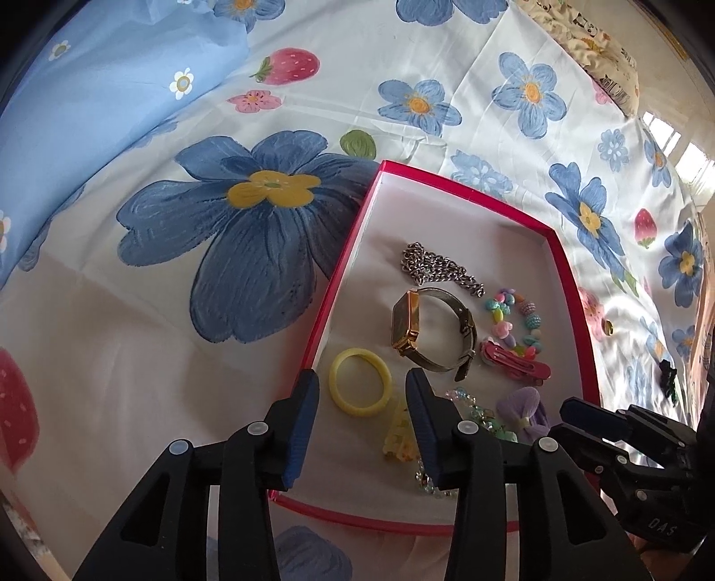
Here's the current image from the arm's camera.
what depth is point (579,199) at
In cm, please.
43.0
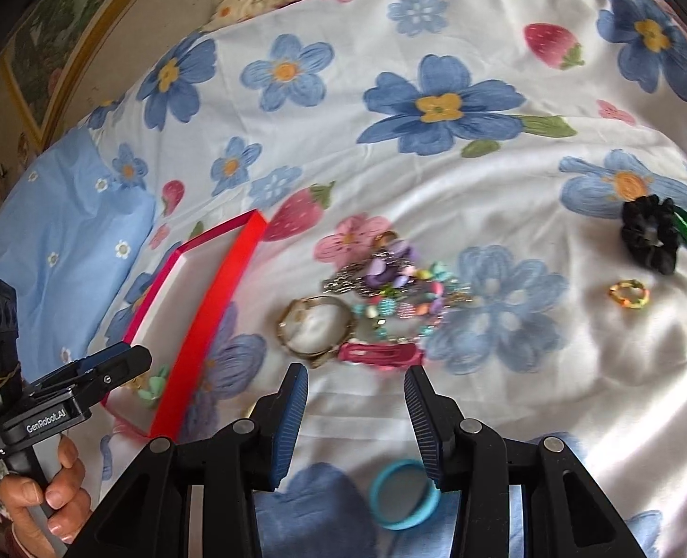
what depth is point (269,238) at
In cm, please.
38.3
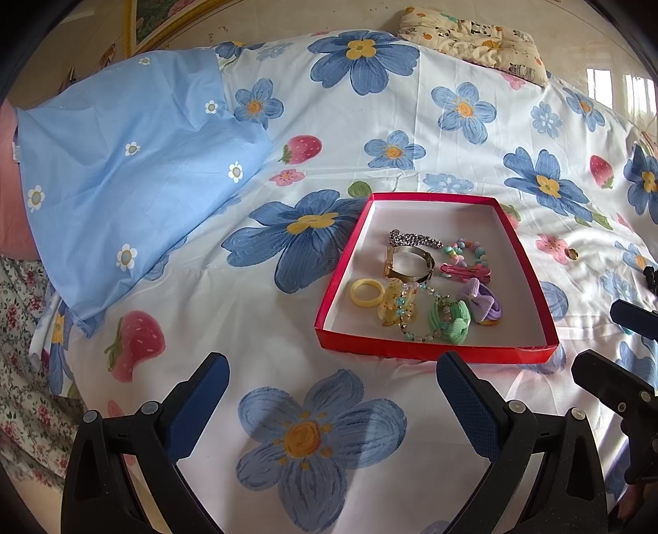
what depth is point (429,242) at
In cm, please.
31.9
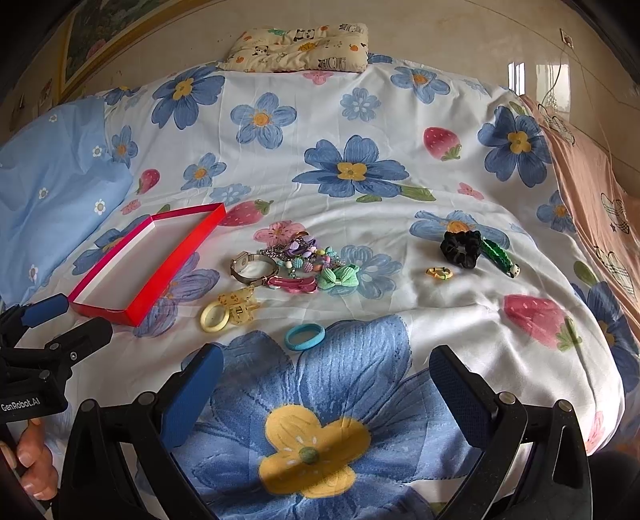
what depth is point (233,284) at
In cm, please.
29.3
